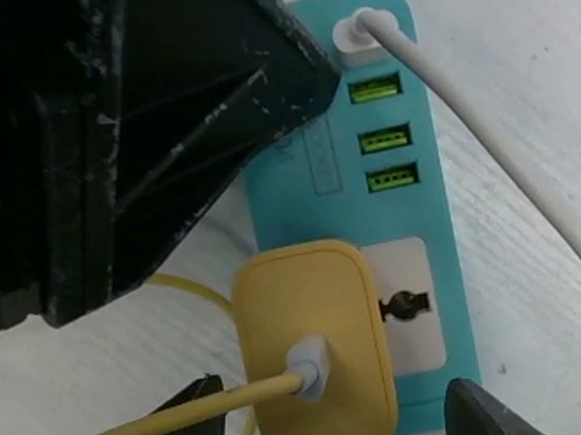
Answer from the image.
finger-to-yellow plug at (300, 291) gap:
2.9 centimetres
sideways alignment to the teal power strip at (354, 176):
0.5 centimetres to the right
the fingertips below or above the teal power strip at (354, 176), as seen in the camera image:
below
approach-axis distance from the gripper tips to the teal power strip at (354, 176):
5.2 centimetres
